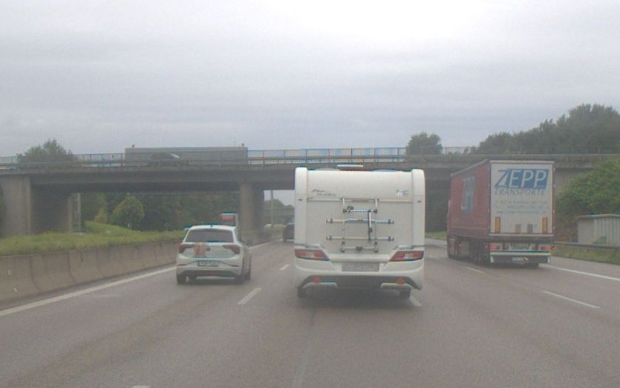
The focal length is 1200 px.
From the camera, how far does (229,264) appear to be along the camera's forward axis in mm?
28787

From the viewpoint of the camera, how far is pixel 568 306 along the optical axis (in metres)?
23.7

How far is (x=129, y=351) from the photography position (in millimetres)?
14549

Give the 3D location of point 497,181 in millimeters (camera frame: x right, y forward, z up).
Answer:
(7007, 44479, 442)

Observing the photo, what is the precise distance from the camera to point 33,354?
1400 centimetres

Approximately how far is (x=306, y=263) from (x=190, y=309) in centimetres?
238

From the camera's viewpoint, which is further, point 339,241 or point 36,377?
point 339,241

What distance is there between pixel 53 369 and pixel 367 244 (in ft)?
30.3

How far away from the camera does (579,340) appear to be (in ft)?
53.9

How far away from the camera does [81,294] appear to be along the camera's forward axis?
2578 cm

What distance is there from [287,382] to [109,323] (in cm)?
710

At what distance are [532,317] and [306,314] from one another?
12.9 ft

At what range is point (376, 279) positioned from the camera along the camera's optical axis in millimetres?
20956

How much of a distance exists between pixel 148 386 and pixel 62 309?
34.7 feet

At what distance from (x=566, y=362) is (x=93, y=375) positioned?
17.7 feet

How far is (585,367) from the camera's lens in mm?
13077

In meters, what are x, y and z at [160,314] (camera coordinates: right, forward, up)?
(-2.53, 20.47, -1.96)

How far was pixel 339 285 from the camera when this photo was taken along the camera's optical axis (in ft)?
68.9

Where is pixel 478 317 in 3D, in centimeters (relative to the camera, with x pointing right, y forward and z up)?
(295, 2085, -205)
